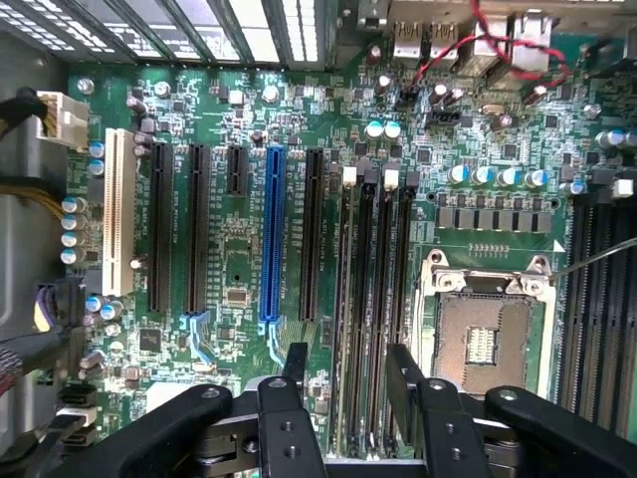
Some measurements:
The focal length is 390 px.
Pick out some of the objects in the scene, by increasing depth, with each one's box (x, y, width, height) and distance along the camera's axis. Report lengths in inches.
white power connector: [37, 92, 52, 58]; 7.5 in
green motherboard: [69, 35, 568, 420]; 8.2 in

